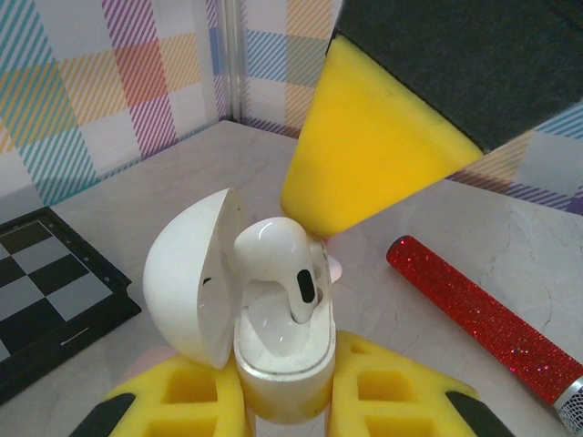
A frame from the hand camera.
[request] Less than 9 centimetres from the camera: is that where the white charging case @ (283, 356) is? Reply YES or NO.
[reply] YES
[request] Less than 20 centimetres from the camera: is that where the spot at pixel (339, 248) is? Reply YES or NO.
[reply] NO
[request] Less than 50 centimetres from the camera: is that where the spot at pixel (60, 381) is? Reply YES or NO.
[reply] YES
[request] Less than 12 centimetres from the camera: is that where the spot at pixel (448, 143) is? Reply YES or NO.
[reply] YES
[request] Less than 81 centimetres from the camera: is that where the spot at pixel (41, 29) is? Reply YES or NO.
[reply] YES
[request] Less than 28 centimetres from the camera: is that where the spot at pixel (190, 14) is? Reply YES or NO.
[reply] NO
